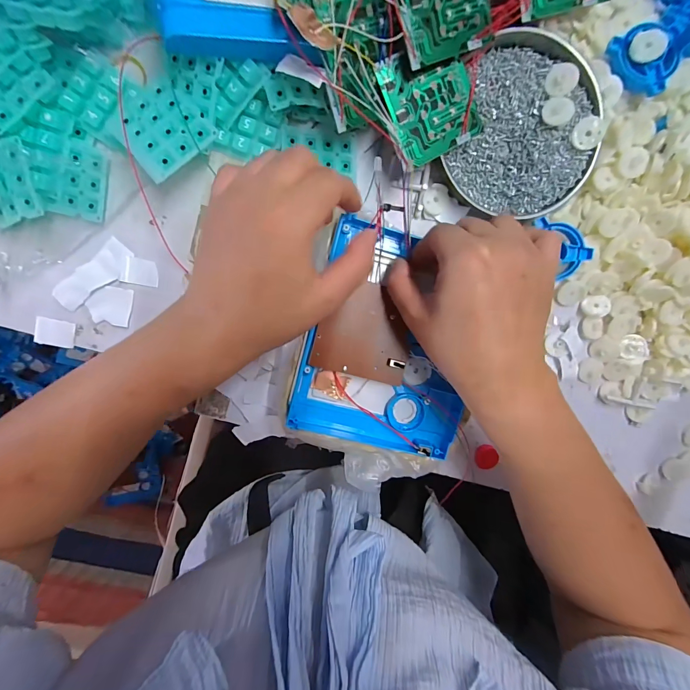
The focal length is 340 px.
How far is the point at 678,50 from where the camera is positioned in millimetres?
264

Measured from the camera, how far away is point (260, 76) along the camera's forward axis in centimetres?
23.3

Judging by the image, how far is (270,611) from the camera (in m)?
0.186

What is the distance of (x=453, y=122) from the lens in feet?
0.851

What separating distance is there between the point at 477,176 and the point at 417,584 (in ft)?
1.048

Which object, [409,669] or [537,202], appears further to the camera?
[537,202]

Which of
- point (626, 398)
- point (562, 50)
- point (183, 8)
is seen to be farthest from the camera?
point (626, 398)

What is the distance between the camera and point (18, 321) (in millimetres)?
264

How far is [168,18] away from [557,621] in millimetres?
501

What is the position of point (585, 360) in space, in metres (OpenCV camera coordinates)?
(0.228, 0.015, 0.323)

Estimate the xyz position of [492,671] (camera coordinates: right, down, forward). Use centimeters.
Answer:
(8.4, 18.7, 19.5)

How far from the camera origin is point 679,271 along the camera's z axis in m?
0.289

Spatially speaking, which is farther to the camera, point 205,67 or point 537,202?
point 537,202

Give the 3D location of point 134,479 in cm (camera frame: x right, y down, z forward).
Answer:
(-55.6, 35.6, 90.3)

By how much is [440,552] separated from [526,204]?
0.331 m

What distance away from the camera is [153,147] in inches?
8.84

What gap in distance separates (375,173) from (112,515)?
1.017 meters

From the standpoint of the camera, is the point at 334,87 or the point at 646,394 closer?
the point at 334,87

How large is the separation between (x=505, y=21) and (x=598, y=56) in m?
0.094

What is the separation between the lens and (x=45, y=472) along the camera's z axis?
0.192m

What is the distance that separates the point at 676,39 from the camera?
26.5 cm

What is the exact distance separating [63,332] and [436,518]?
1.250 ft

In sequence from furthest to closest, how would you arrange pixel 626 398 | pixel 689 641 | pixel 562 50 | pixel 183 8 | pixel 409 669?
1. pixel 626 398
2. pixel 562 50
3. pixel 689 641
4. pixel 183 8
5. pixel 409 669
